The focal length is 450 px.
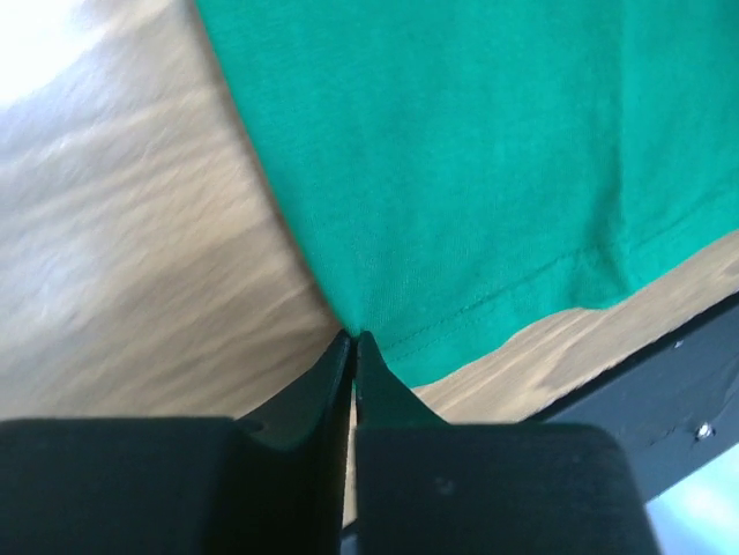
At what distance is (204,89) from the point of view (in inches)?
4.20

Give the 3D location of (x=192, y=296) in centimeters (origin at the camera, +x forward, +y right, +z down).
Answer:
(12.8, -5.1, 0.4)

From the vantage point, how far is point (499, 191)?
14.4 centimetres

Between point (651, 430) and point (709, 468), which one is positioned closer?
point (651, 430)

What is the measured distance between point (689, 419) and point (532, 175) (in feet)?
0.67

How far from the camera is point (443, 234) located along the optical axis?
14.4 centimetres

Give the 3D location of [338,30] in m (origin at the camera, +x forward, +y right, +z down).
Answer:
(0.109, -0.008, -0.061)

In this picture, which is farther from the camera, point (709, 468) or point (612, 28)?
point (709, 468)

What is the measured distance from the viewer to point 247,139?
0.12 m

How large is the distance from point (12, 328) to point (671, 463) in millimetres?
332

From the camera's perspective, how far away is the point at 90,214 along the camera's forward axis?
10.9 centimetres

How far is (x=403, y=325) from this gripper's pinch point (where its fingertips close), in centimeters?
1.8

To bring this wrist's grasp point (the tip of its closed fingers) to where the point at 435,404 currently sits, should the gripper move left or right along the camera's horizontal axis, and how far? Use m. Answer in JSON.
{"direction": "right", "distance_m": 0.032}

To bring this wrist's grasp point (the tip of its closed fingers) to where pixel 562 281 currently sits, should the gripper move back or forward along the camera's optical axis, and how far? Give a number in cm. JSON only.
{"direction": "forward", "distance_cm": 2.2}

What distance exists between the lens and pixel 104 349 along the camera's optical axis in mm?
125

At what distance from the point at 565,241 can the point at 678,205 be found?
0.180 feet

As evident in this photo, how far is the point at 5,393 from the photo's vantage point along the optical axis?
12.1 centimetres

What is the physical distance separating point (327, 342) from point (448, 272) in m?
0.05

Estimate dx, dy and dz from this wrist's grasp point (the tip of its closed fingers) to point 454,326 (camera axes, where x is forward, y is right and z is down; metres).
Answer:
(0.012, 0.036, -0.003)

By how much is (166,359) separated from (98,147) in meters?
0.06

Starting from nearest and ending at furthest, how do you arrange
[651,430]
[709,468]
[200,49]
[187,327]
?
[200,49] < [187,327] < [651,430] < [709,468]

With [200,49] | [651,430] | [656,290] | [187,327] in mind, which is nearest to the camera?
[200,49]

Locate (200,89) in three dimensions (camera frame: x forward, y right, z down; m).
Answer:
(0.106, -0.041, -0.046)

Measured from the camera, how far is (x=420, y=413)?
0.264 ft

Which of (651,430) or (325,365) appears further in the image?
(651,430)

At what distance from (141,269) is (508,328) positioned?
0.12 m

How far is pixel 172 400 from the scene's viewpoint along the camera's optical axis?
0.14m
